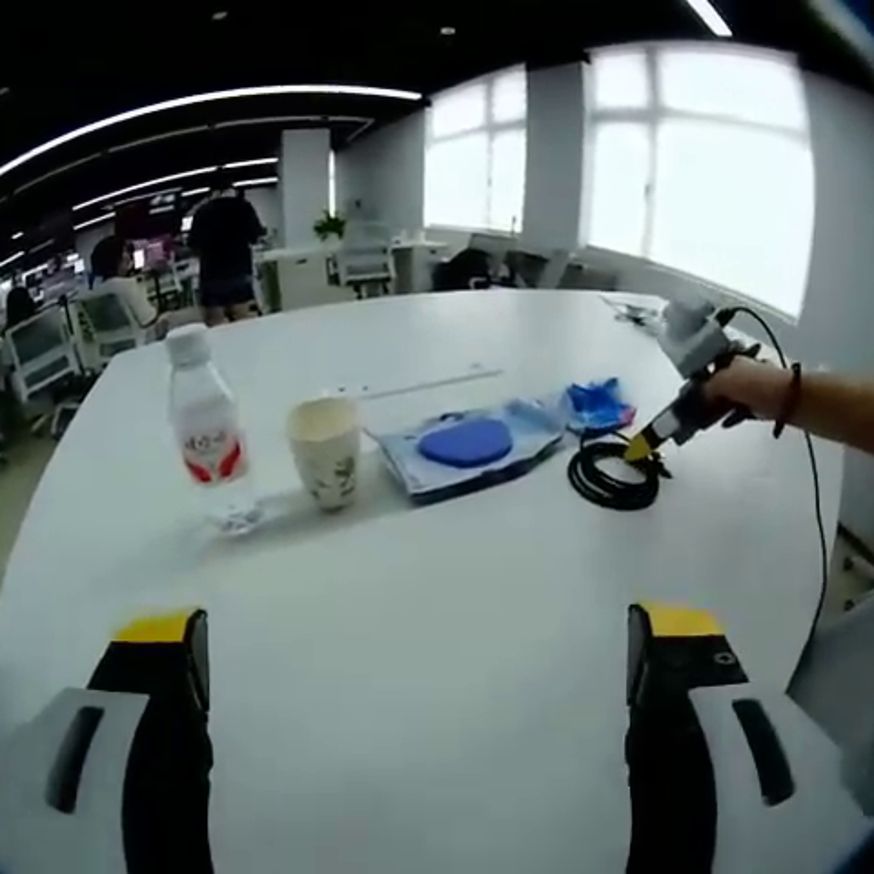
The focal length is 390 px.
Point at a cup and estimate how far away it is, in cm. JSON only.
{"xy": [321, 426], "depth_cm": 34.6}
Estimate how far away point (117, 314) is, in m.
1.75
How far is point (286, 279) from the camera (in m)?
2.76
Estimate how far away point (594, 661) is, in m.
0.21
